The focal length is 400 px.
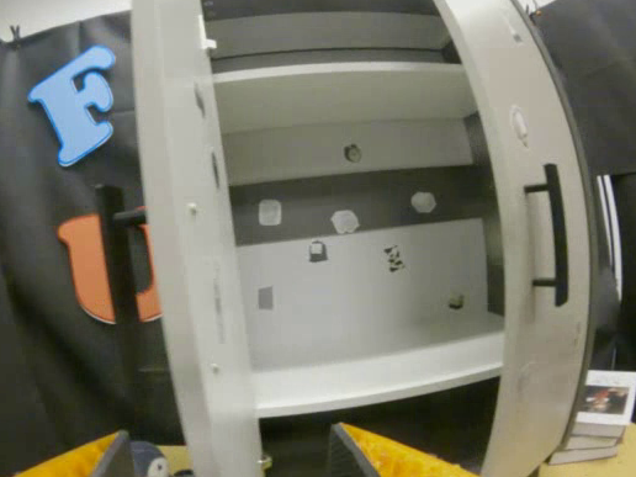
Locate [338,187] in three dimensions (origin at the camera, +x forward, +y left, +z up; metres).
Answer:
(0.732, -0.040, 0.107)

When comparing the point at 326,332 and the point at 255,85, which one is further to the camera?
the point at 326,332

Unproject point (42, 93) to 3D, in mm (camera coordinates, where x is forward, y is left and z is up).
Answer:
(887, 783, 520)

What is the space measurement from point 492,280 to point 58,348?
3.755ft

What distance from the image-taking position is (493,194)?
0.721 metres

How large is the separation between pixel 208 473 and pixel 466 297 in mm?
712

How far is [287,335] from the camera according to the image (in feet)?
2.350

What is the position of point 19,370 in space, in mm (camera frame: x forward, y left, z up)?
(769, 778, -401)

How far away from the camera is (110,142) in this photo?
3.147 feet

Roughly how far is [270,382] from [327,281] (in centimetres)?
26.7

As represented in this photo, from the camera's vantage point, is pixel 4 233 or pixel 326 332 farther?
pixel 4 233

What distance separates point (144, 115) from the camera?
169 millimetres

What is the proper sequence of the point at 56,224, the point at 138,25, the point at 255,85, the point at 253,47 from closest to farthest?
the point at 138,25, the point at 255,85, the point at 253,47, the point at 56,224

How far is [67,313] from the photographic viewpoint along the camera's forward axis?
3.037 feet

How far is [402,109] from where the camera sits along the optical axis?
685 mm

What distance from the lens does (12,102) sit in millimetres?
856

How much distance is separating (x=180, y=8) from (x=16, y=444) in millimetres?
1161

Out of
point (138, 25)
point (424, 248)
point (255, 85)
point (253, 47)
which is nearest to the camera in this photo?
point (138, 25)

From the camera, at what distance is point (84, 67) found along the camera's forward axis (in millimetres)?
921

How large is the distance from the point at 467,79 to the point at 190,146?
0.493 meters

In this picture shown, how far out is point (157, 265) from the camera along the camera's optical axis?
17.0 cm

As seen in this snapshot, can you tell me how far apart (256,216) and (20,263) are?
0.754 meters

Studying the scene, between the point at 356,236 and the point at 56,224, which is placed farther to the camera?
the point at 56,224
